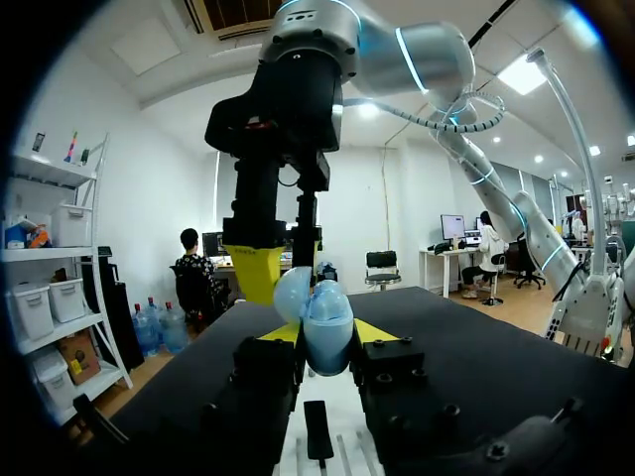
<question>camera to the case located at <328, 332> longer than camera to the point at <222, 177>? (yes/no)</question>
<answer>No</answer>
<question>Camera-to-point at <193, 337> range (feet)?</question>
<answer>Roughly 5.6 feet</answer>
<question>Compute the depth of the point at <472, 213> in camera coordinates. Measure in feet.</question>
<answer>Roughly 9.8 feet</answer>
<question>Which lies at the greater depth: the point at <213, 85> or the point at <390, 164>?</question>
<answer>The point at <390, 164></answer>
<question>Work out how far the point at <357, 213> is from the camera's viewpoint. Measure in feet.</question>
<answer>Roughly 9.8 feet</answer>
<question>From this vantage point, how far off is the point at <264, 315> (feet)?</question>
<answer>Roughly 1.8 feet</answer>
